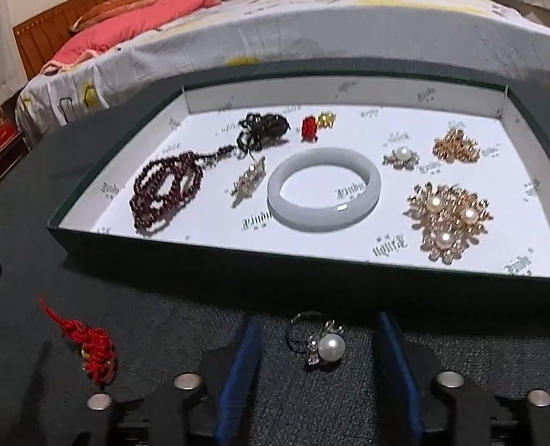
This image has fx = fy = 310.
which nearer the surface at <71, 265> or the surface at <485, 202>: the surface at <485, 202>
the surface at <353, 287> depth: 117 mm
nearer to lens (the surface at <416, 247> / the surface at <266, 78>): the surface at <416, 247>
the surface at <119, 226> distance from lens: 211 mm
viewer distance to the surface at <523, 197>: 152 mm
